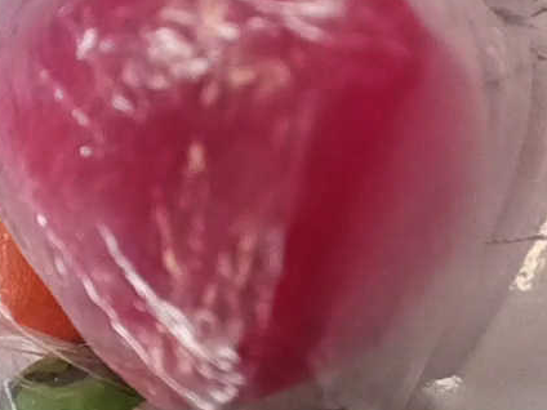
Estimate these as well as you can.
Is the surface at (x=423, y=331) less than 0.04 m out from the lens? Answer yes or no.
no
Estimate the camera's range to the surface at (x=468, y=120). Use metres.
0.077
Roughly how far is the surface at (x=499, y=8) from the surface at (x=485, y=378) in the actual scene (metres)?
0.074
